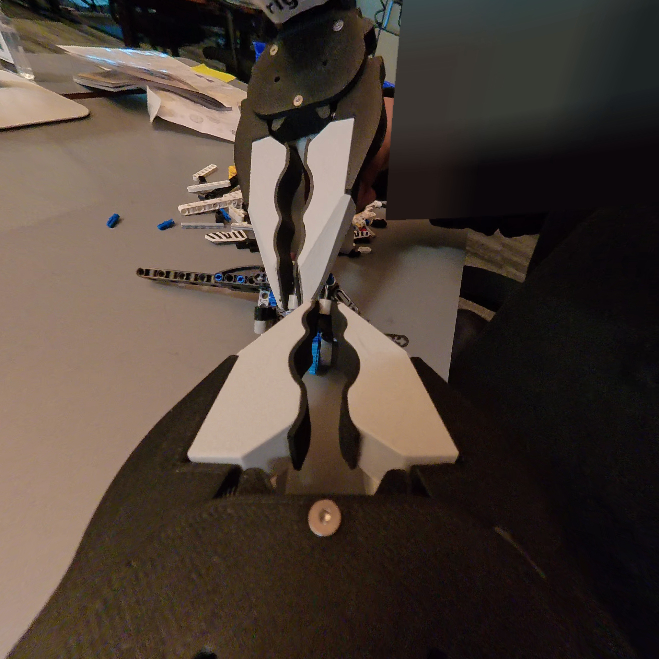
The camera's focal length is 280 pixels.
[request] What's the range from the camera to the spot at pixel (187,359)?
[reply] Roughly 18.6 cm.
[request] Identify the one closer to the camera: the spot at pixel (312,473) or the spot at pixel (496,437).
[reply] The spot at pixel (496,437) sits closer.
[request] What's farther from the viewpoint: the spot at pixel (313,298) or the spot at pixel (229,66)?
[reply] I'd go with the spot at pixel (229,66).
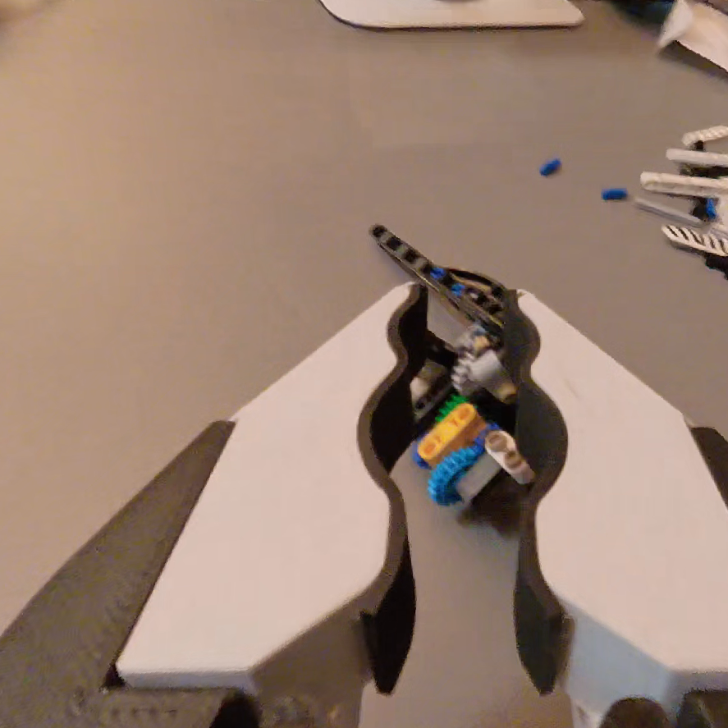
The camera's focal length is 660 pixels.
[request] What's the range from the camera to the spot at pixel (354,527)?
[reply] Roughly 8.0 cm.
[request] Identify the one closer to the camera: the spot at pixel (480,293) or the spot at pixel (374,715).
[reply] The spot at pixel (374,715) sits closer.
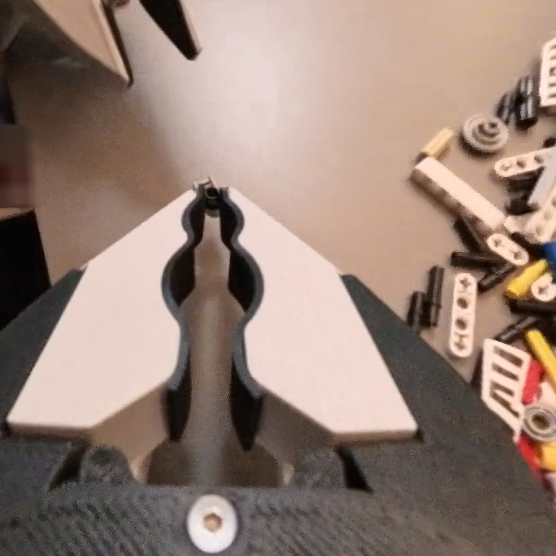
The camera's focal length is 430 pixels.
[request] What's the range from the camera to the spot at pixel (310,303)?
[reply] Roughly 9.0 cm.
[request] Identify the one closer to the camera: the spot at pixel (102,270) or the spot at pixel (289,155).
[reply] The spot at pixel (102,270) sits closer.
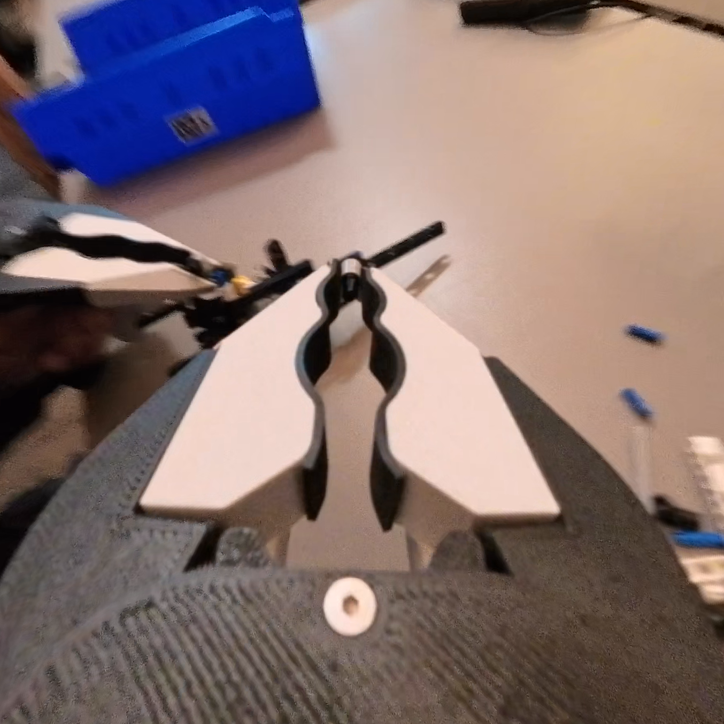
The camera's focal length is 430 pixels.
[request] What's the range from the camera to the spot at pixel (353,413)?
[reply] Roughly 25.8 cm.
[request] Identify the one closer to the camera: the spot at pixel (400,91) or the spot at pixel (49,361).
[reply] The spot at pixel (49,361) sits closer.
